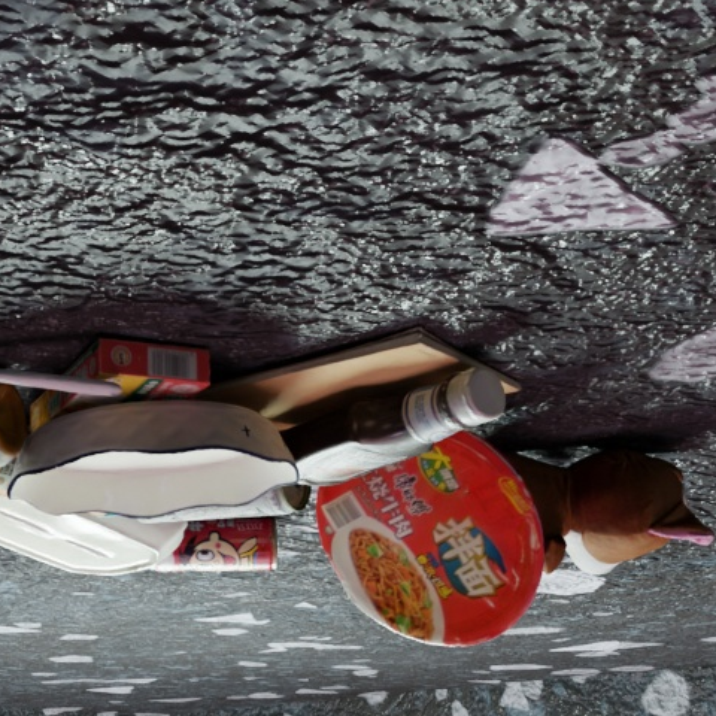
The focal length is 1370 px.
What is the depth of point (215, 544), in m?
1.351
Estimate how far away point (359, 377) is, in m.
0.968
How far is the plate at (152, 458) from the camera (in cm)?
97.6
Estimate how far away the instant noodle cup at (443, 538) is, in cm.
107.8
